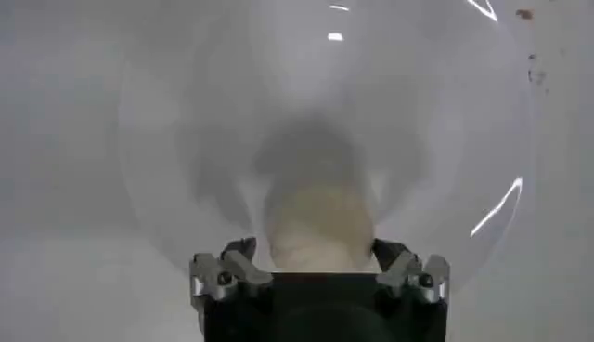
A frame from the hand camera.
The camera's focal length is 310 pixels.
How long would a straight line from pixel x=393, y=186 to pixel x=122, y=16 be?
(1) 26.7 centimetres (2) 4.5 centimetres (3) 14.7 centimetres (4) 8.1 centimetres
Answer: (1) 26.7 centimetres
Along the viewing direction, how far away is pixel x=508, y=279?
(1) 28.9 centimetres (2) 17.3 centimetres
Answer: (1) 28.9 centimetres
From the camera, how far is pixel x=393, y=186?
(1) 26.5 centimetres (2) 73.3 centimetres (3) 44.0 centimetres (4) 122.0 centimetres
Answer: (1) 26.5 centimetres
